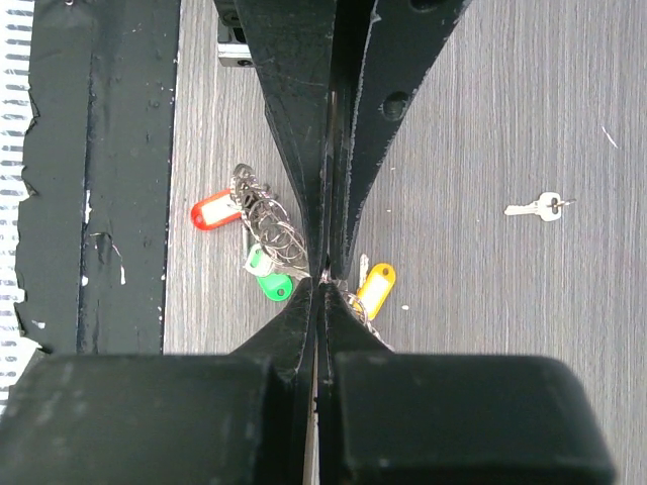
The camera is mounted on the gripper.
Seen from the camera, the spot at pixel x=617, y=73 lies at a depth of 347 mm.
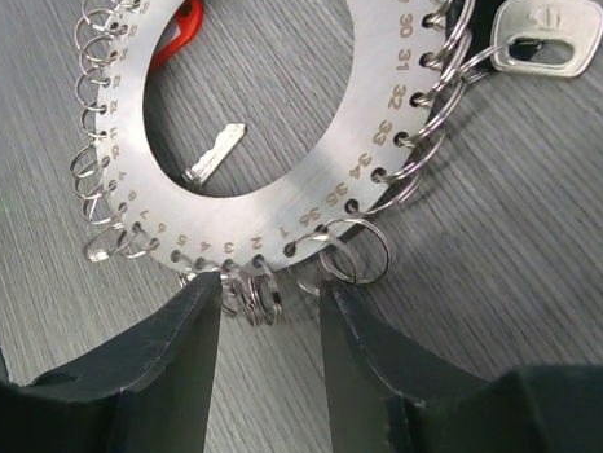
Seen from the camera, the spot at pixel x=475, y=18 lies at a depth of 138 mm.
